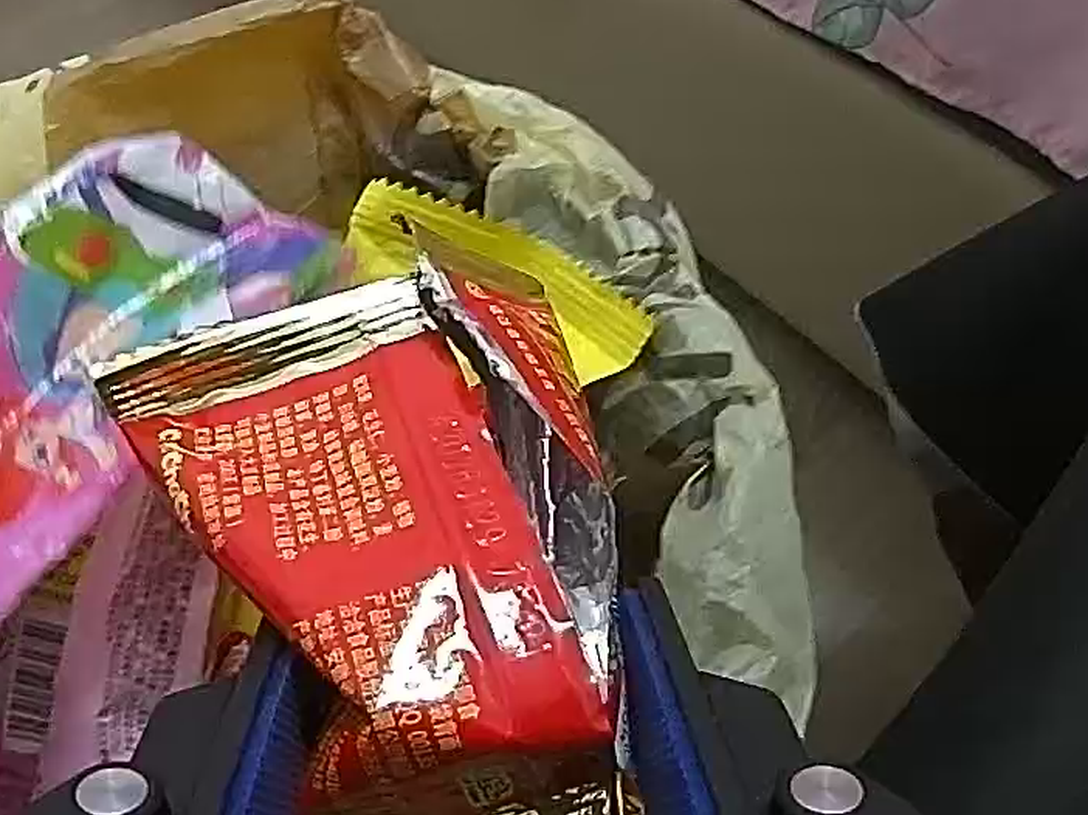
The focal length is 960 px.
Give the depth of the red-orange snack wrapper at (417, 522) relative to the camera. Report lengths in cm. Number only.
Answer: 11
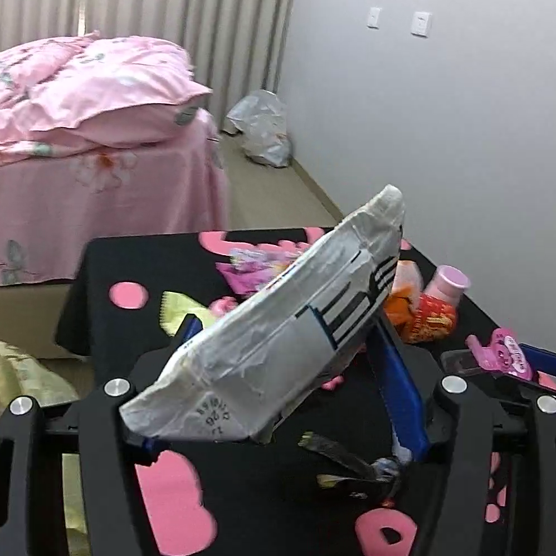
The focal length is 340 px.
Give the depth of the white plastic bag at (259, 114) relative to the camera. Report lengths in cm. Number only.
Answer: 192
